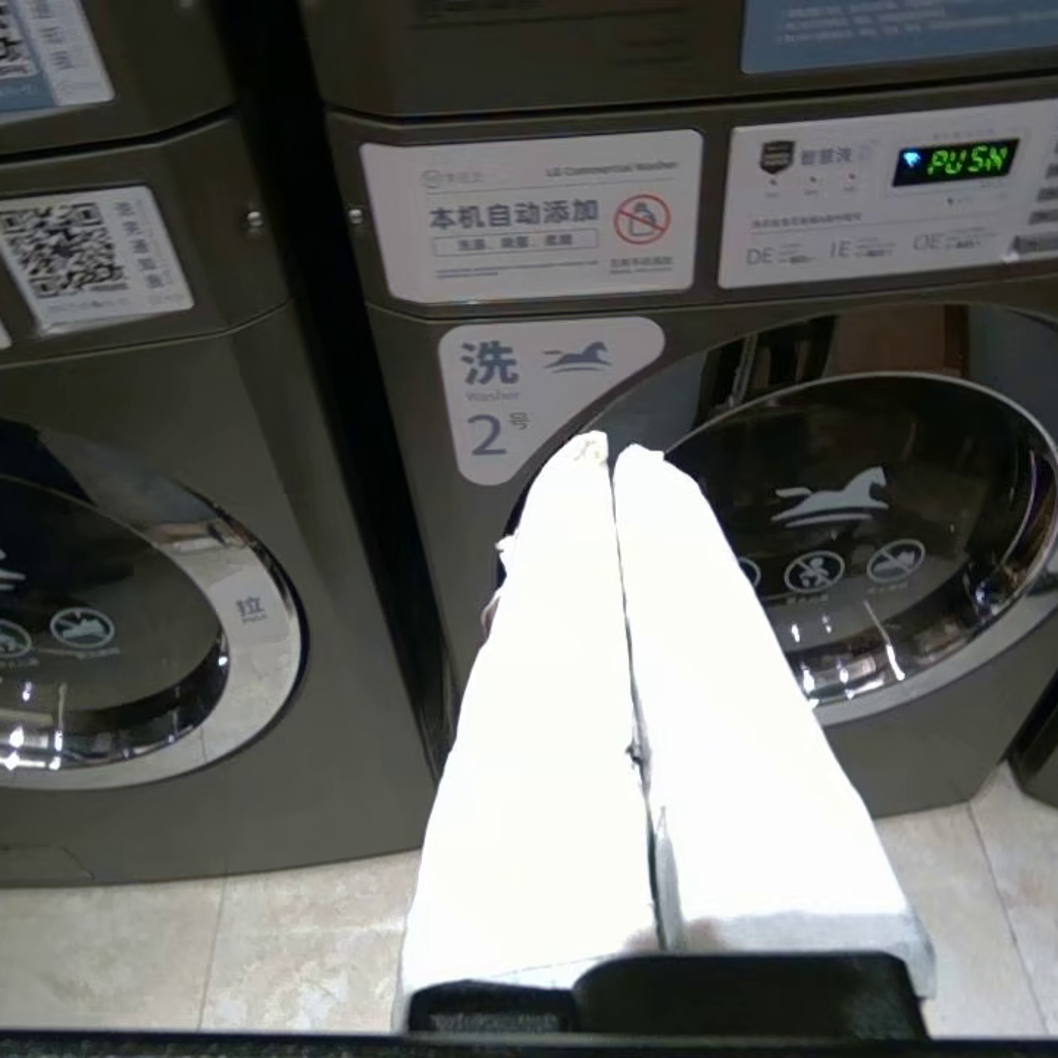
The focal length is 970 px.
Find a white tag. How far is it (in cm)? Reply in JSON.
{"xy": [517, 218], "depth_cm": 56.1}
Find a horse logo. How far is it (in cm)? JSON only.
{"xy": [825, 504], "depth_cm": 79.2}
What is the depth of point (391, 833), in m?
1.207
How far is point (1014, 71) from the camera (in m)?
0.507
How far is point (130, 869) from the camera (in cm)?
121.6
